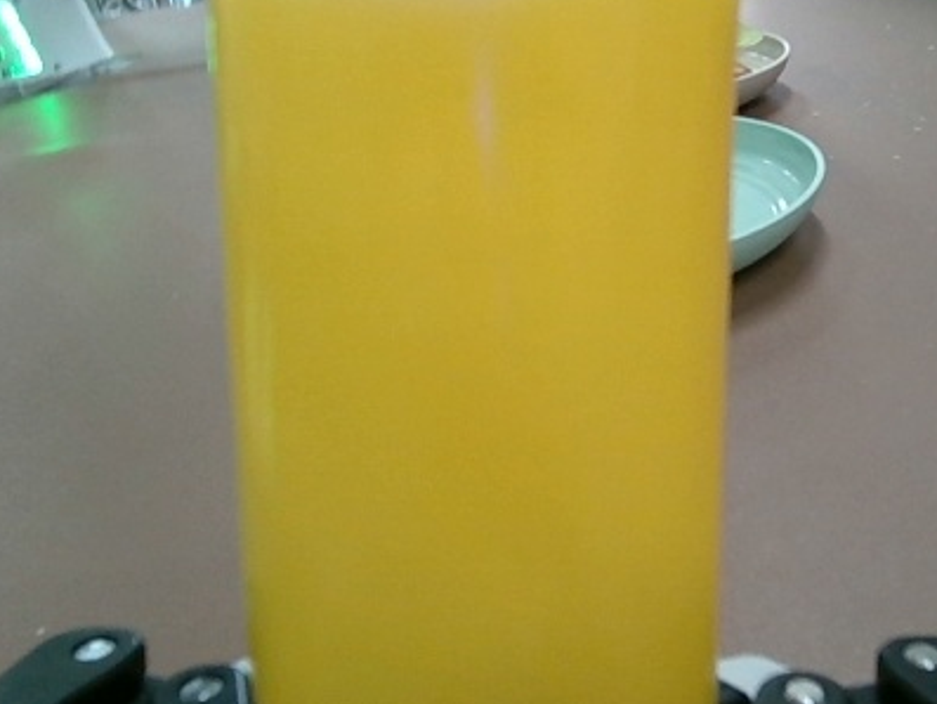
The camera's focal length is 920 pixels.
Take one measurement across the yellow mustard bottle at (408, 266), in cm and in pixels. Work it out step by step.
Actual size ≈ 4.4 cm
Opposite edges: (227, 266), (725, 266)
Apparent size = 725 − 227 = 498 px
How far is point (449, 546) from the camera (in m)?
0.075
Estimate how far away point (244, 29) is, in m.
0.072
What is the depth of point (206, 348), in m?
0.371
